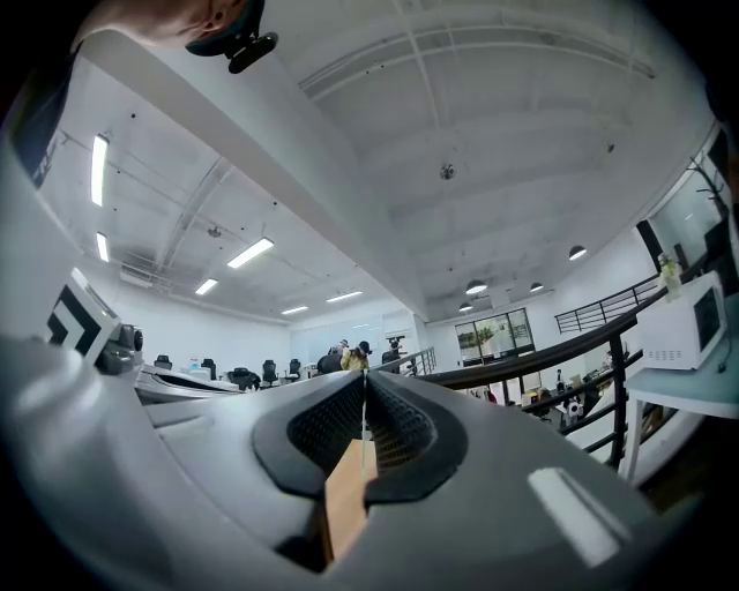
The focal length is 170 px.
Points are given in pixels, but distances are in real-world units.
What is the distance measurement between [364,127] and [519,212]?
4.106m

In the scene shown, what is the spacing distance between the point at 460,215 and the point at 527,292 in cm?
544.4

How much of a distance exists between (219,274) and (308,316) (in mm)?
3516

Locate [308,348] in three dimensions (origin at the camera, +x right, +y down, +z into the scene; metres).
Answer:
(-2.235, 2.179, 6.124)

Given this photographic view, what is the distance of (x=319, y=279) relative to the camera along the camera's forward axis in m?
5.651

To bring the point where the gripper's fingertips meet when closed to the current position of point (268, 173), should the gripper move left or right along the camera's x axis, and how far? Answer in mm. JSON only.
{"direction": "left", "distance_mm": 604}

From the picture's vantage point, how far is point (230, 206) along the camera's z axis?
2.485 meters

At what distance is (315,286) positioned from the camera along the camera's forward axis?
602.2 cm

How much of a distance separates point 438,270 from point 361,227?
4.668 metres

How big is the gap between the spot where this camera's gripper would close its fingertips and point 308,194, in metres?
1.258

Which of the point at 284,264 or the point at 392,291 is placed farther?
the point at 284,264

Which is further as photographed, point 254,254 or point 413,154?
point 254,254

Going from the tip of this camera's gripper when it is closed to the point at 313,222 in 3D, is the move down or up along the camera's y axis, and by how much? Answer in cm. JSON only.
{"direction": "up", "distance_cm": 59.9}

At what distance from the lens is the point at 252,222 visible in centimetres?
298.2

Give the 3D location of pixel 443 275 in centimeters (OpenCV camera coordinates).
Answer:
(279.9, -53.8, 616.9)

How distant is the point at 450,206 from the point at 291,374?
7.163 m

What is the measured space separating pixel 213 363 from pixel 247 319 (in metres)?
2.054

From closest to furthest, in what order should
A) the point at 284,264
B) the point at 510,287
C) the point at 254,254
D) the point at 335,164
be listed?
1. the point at 335,164
2. the point at 254,254
3. the point at 284,264
4. the point at 510,287

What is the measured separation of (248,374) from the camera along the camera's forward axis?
2.951 meters

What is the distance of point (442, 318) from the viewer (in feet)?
22.040

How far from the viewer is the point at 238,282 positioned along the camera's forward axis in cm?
494.2

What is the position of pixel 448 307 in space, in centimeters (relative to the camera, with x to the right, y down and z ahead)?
(327.3, 73.5, 675.1)

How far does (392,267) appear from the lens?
2749mm

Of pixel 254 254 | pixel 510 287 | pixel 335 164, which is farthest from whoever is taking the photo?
pixel 510 287

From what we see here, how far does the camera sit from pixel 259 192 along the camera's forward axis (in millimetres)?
2420

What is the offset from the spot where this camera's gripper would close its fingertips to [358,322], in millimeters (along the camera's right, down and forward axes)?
(-357, 1114, 5974)

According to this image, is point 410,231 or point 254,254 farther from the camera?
point 410,231
